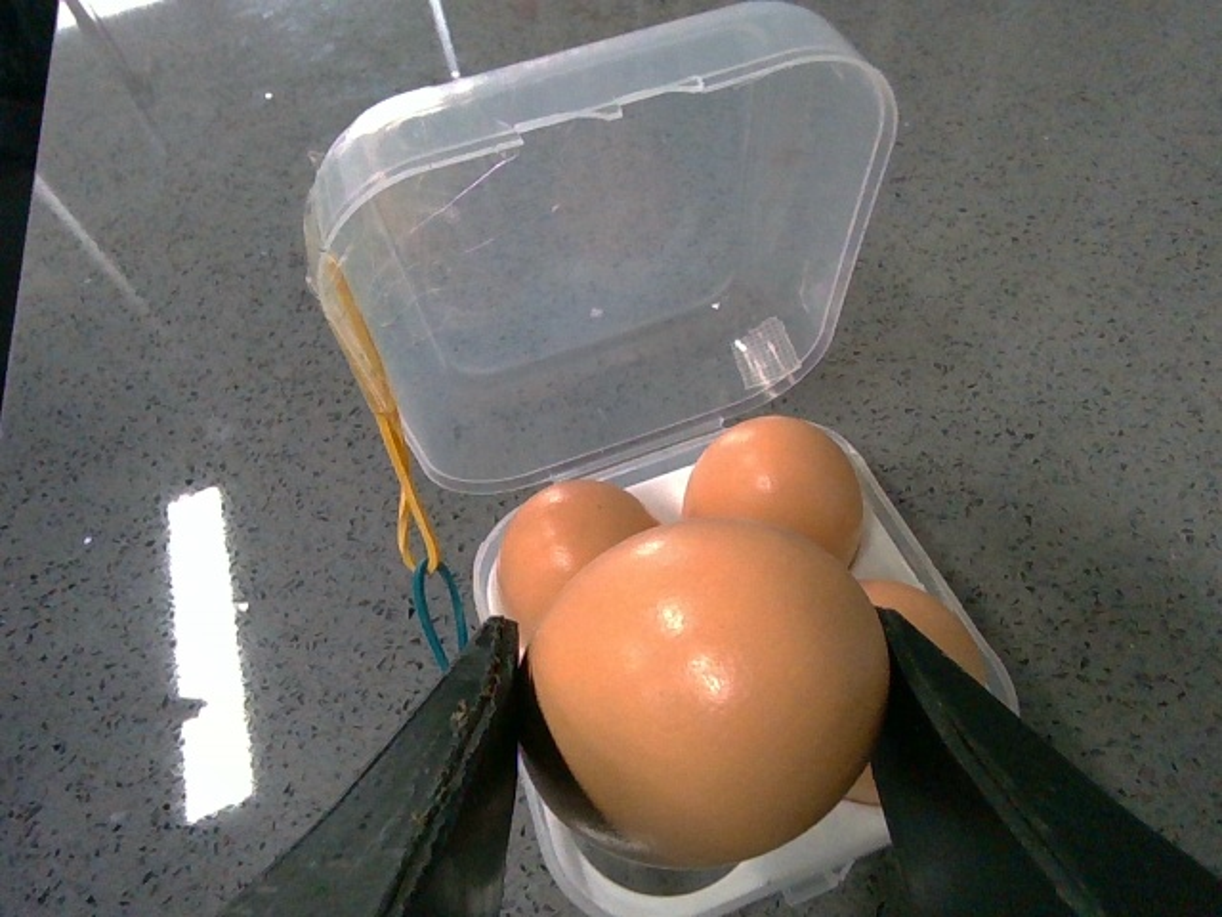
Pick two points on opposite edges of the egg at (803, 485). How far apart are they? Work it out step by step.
Actual span ≈ 3.8 cm
Opposite edges: (701, 456), (862, 503)
Span in pixels = √((862 − 701)² + (503 − 456)²) = 168 px
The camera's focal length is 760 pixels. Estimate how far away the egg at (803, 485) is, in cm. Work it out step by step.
Distance from the camera = focal length × actual span / span in pixels = 760 × 3.8 / 168 = 17.2 cm
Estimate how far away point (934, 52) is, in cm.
38.9
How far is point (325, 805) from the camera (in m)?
0.191
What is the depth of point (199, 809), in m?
0.194
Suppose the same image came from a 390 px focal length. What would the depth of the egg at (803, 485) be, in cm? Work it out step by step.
Distance from the camera = focal length × actual span / span in pixels = 390 × 3.8 / 168 = 8.8 cm
